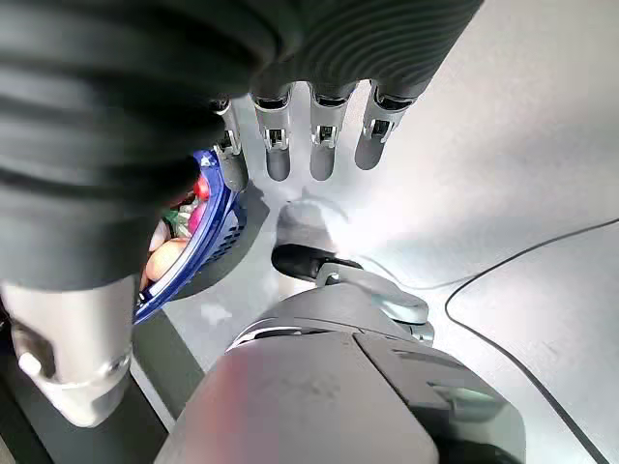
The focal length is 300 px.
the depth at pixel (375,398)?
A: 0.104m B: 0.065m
B: 0.065m
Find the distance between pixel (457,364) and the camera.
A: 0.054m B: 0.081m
B: 0.081m
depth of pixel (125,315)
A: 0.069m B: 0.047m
A: 0.069m
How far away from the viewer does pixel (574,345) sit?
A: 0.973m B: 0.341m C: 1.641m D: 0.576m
D: 0.576m
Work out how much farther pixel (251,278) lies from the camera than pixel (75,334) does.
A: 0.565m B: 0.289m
A: 0.565m
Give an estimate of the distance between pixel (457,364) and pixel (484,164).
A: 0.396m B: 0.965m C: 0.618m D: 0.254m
C: 0.618m
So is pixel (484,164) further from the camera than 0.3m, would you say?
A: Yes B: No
A: Yes
